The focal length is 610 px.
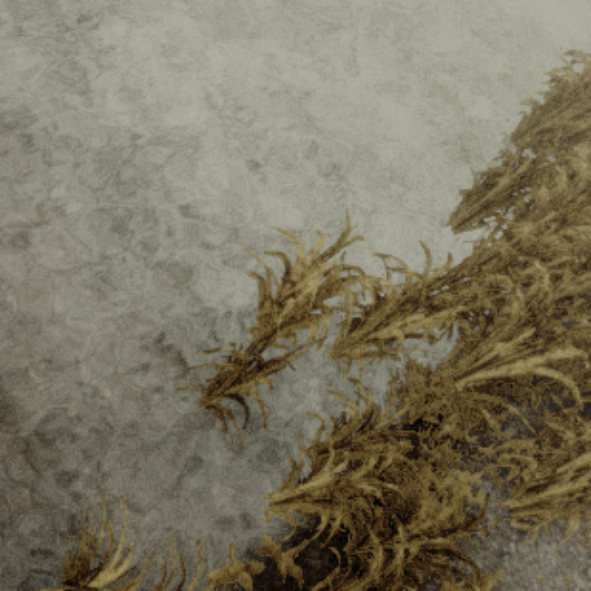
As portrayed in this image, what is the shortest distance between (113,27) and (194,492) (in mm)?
4984

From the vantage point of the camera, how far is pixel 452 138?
861 cm

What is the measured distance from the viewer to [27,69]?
5689 mm

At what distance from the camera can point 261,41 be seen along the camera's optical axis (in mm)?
7587

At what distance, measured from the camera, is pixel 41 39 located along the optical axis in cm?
591

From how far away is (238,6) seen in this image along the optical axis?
7.65 meters

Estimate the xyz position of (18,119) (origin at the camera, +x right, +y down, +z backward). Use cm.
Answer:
(-266, -169, -542)

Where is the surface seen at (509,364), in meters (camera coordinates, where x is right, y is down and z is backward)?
(1.72, 0.56, -5.57)

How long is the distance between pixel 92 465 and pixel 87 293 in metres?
1.45

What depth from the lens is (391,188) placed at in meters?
7.60

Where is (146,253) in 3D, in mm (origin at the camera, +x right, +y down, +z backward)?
(-1415, -395, -5563)

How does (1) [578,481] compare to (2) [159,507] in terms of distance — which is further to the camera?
(1) [578,481]

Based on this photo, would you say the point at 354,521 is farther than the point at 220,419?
Yes

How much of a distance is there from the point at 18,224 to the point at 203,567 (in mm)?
3204

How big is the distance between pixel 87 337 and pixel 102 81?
288cm

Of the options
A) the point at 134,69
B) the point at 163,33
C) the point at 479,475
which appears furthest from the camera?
the point at 163,33

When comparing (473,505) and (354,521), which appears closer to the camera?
(354,521)

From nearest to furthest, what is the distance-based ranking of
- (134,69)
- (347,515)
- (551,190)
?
1. (347,515)
2. (134,69)
3. (551,190)

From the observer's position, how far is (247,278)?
603cm

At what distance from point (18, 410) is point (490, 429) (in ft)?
14.0

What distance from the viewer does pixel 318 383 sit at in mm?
5945

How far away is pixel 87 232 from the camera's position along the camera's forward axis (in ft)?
17.5

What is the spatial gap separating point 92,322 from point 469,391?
3.57 meters
